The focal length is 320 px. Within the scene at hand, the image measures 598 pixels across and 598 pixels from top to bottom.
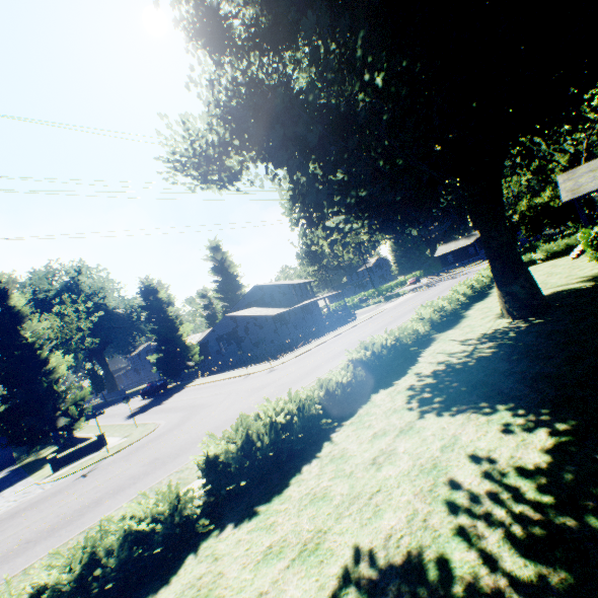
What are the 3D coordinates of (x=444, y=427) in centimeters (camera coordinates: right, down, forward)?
(351, 311, 771)

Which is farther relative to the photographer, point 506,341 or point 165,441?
point 165,441

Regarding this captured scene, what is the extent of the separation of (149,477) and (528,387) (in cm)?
1275

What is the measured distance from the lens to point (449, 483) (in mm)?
5716

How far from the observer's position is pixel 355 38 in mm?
8069

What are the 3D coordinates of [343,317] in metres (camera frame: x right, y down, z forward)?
(5.54, 2.42, 40.63)

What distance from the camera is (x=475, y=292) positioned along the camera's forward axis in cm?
2426

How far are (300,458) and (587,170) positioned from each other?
30.1 metres

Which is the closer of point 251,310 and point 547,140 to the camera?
point 547,140

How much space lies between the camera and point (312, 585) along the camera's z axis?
4.68 meters

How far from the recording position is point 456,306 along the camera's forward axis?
21.4 meters

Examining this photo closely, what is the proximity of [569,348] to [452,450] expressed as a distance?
587 centimetres

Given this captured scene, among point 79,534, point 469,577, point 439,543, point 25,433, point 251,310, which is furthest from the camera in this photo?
point 251,310

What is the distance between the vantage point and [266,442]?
8886mm

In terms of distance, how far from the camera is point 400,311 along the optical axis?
3363 cm

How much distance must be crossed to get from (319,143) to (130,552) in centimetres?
1109

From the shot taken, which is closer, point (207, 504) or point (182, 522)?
point (182, 522)

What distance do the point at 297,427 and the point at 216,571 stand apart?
4.12 meters

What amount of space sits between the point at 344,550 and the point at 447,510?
1.79 m

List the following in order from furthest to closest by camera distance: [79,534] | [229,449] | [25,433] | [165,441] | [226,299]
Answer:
[226,299] > [25,433] > [165,441] > [79,534] > [229,449]

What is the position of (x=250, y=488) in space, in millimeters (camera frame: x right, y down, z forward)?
(-1236, 4865, 8218)

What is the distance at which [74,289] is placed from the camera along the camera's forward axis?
212 feet

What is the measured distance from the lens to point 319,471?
7806 millimetres
